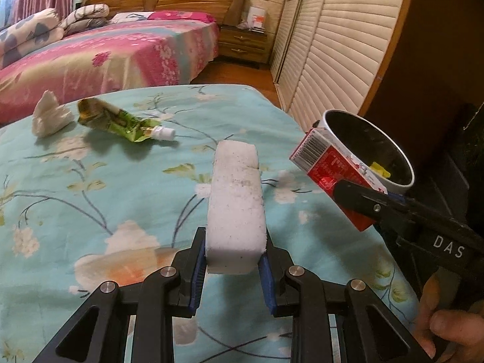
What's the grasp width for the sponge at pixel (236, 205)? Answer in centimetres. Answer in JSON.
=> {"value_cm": 2.8}
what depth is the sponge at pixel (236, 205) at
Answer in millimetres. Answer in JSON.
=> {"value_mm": 106}
